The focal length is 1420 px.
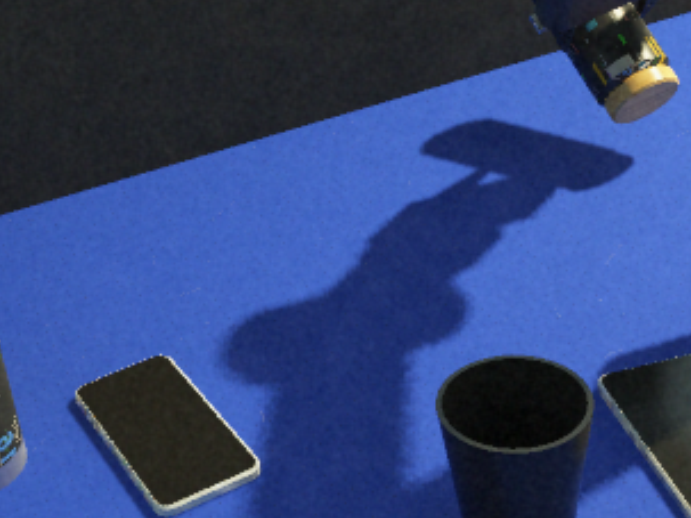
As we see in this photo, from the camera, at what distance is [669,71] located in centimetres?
107.3

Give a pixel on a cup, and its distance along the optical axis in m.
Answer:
(516, 487), 0.712 m

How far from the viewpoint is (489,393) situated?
767 mm

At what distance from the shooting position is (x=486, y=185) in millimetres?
1103

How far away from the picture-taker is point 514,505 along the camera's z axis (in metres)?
0.72

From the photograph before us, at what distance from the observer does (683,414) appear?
0.84 m
